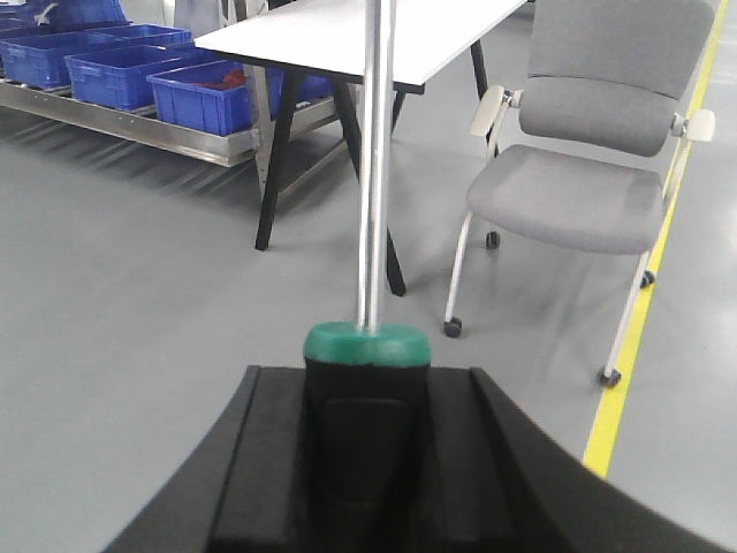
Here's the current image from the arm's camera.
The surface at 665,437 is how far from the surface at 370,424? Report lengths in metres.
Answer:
1.56 m
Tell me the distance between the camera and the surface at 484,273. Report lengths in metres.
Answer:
1.96 m
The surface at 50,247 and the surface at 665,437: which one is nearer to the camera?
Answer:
the surface at 665,437
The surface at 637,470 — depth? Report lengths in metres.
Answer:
1.35 m
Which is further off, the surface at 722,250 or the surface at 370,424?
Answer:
the surface at 722,250
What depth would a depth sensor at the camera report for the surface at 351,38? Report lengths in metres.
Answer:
1.64 m
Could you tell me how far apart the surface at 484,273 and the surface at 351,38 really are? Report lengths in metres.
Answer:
0.88 m
